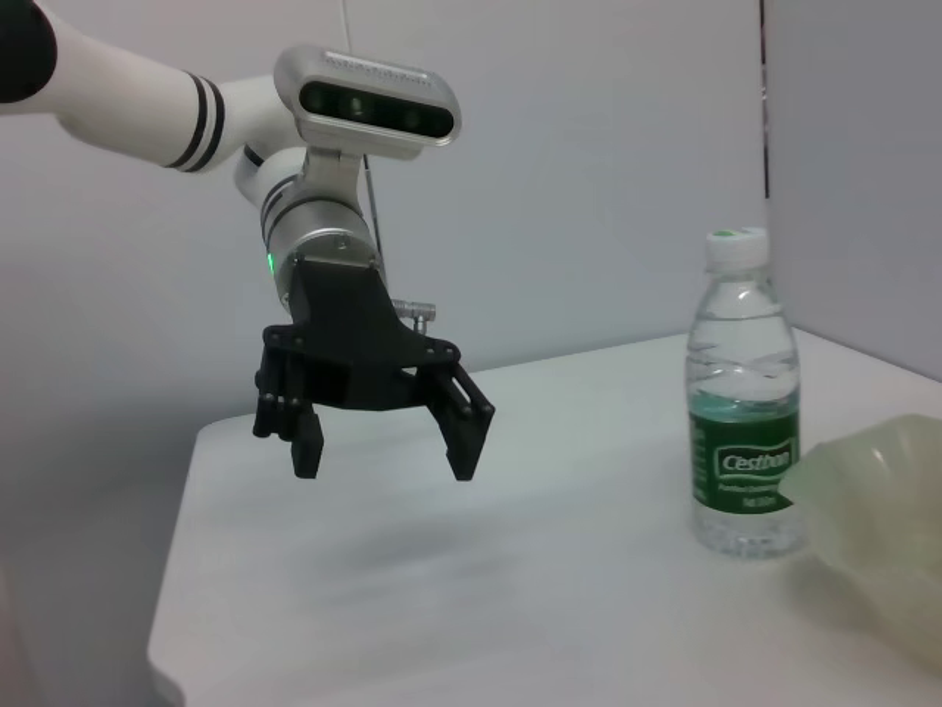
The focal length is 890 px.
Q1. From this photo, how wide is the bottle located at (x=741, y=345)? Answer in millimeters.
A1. 57

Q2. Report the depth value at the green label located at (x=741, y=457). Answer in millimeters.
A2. 479

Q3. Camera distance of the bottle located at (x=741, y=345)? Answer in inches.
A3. 18.5

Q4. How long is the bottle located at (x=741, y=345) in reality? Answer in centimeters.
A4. 17.9

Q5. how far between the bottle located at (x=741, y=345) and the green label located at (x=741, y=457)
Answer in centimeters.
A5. 6.1

